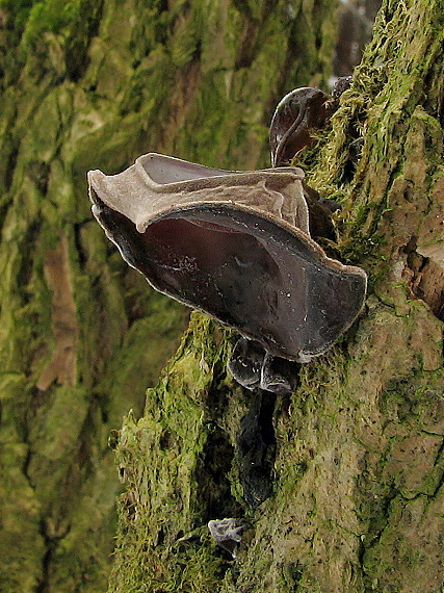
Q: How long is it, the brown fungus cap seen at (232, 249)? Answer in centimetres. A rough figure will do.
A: around 7 centimetres
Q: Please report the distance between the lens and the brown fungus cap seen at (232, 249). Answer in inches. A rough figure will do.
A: around 8 inches
